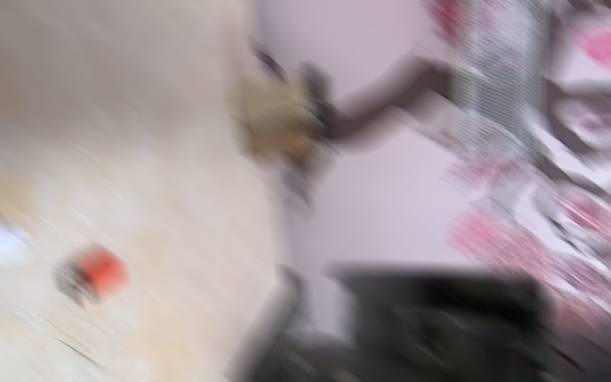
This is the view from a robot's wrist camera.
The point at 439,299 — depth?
137 mm

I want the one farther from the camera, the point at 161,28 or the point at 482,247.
The point at 482,247

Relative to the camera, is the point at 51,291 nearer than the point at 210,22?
Yes

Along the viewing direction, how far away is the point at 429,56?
767 mm

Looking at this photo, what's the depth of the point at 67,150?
293 mm

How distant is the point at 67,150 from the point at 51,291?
87 mm

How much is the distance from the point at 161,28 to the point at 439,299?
389 mm

